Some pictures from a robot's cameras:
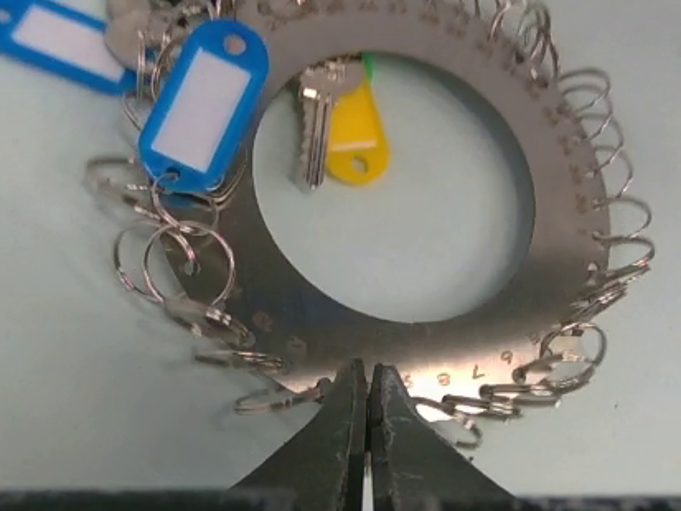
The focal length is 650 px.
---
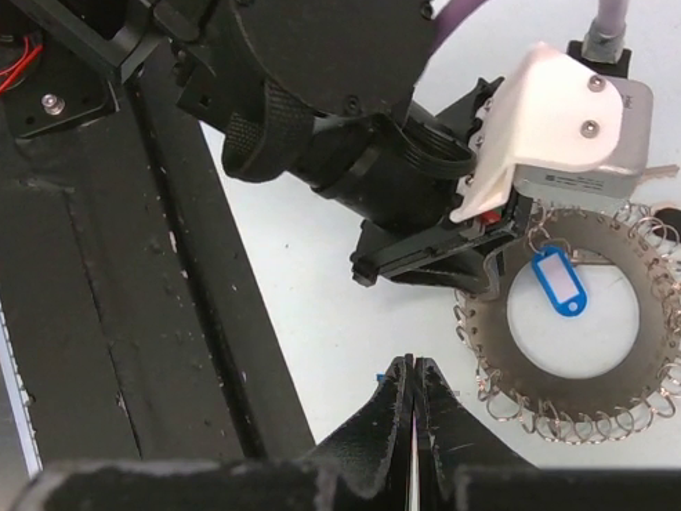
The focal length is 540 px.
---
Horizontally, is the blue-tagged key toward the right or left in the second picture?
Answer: right
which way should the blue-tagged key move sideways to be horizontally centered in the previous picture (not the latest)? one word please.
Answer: right
